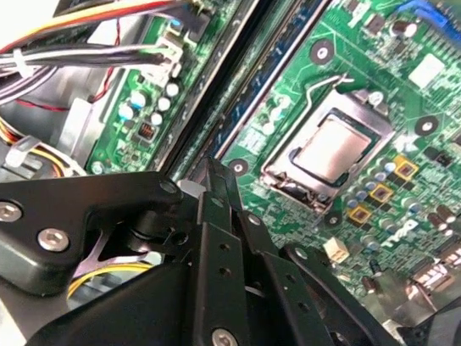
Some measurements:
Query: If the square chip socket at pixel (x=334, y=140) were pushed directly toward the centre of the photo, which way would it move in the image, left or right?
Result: left
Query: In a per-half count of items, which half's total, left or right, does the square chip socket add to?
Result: right
